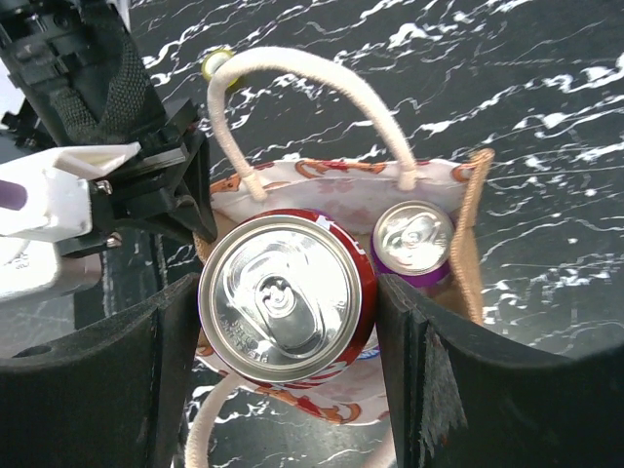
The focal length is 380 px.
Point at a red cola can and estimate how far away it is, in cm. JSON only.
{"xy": [289, 283], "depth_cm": 12.3}
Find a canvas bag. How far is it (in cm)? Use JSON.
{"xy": [239, 199], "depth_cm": 30.0}
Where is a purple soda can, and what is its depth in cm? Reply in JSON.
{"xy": [412, 234], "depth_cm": 26.6}
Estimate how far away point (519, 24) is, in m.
0.40
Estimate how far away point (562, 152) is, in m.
0.36
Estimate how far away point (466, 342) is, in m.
0.08
